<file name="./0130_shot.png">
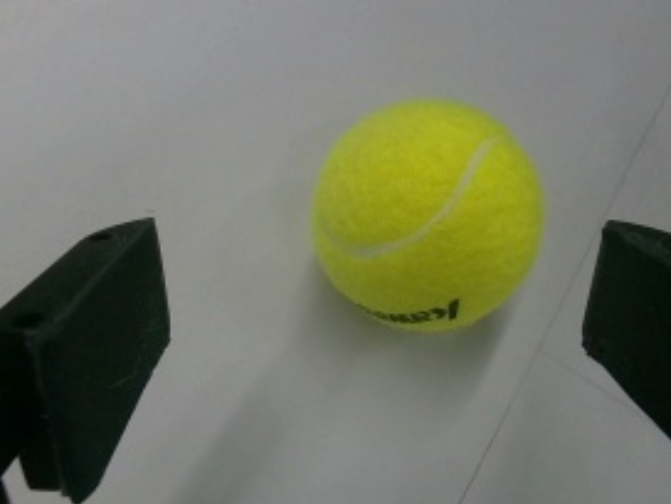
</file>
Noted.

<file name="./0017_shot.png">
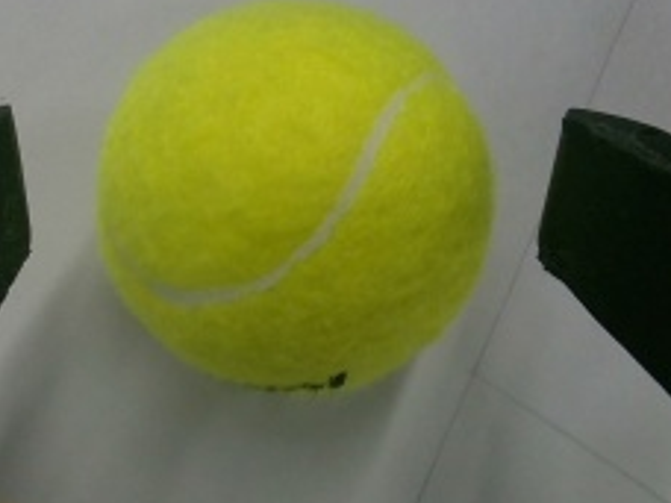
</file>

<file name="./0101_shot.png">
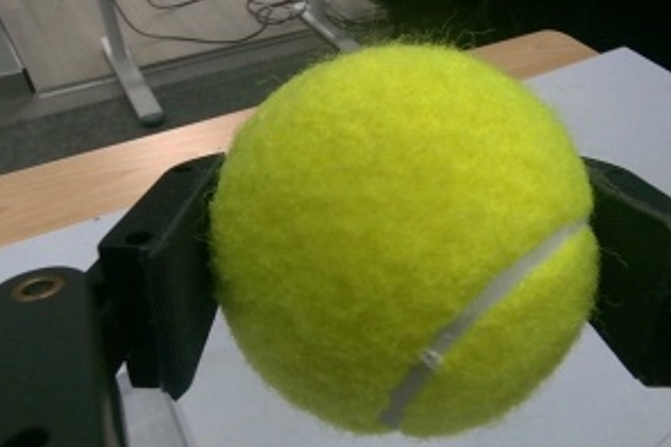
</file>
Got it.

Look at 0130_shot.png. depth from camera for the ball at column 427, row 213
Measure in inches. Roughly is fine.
5 inches
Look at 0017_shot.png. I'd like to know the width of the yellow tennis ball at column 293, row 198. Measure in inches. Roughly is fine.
2 inches
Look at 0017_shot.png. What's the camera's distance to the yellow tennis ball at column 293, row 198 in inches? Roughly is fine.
3 inches
